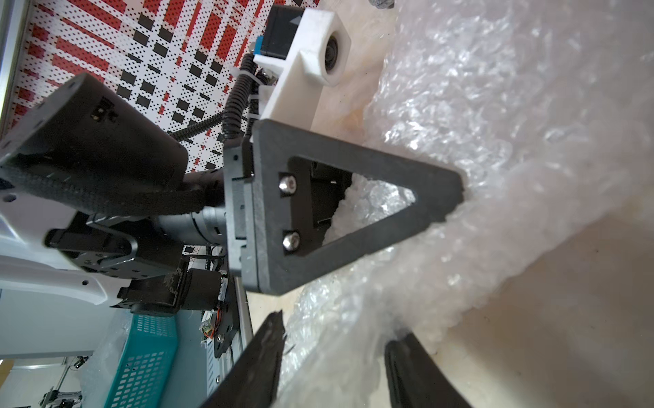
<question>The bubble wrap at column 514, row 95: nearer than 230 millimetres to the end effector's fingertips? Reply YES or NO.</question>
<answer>YES.</answer>
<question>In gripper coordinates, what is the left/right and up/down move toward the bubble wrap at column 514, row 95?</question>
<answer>Right: 58 millimetres / up: 83 millimetres.</answer>
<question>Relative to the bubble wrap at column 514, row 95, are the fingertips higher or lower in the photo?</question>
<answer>Lower.</answer>
